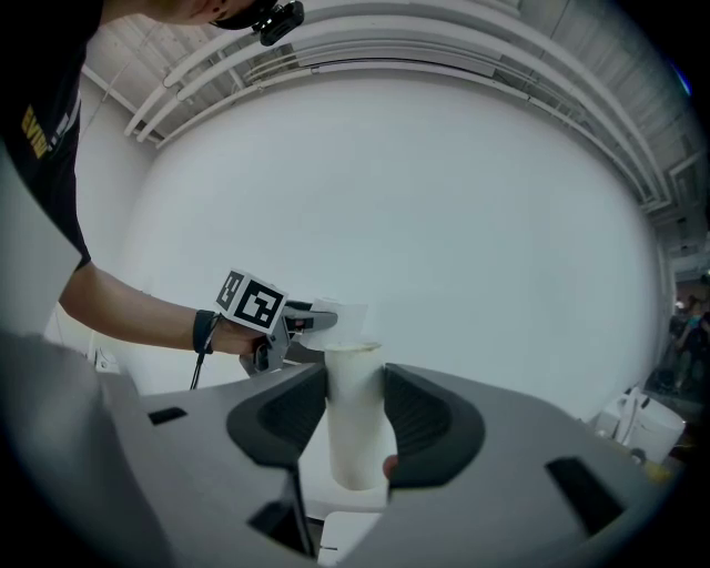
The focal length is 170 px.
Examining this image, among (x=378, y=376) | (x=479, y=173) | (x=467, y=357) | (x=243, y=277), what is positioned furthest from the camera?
(x=479, y=173)

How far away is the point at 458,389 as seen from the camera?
0.197 feet

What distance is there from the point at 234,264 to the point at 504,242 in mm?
900

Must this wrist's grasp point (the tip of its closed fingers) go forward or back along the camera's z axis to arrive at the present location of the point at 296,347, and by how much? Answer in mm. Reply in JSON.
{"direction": "forward", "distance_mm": 272}

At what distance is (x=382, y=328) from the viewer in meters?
0.434

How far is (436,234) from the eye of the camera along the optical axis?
0.445m

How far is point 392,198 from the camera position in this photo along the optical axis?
1.553 feet

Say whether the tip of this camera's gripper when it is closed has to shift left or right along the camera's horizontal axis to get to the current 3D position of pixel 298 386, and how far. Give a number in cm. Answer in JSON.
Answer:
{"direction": "left", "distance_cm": 2.3}

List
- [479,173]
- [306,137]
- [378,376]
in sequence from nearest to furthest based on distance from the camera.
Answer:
[378,376], [479,173], [306,137]

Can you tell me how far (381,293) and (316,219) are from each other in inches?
11.69

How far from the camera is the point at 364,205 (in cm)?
48.0

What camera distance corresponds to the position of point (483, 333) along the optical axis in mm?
397

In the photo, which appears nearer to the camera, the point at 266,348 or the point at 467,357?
the point at 266,348

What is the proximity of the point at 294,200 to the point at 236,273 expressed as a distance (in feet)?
1.331

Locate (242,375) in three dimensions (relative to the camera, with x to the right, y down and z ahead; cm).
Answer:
(-39.0, 33.5, 46.8)

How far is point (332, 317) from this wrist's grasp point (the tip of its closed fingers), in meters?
0.202

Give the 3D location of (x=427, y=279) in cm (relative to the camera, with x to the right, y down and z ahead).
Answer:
(19.9, -0.1, 43.4)

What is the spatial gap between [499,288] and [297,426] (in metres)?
0.571

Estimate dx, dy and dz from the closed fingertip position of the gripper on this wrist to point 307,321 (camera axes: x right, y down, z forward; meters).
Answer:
(-0.070, 0.016, 0.157)

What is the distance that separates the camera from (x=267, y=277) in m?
0.489

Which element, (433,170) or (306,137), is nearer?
(433,170)

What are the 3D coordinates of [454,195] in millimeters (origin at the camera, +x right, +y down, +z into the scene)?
(315, -265, 452)

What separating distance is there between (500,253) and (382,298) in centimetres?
39.9

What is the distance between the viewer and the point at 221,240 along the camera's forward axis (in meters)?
0.533

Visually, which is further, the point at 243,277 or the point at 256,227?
the point at 256,227

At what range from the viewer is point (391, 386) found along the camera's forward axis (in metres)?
0.096

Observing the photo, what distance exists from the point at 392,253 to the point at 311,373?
40.4 centimetres
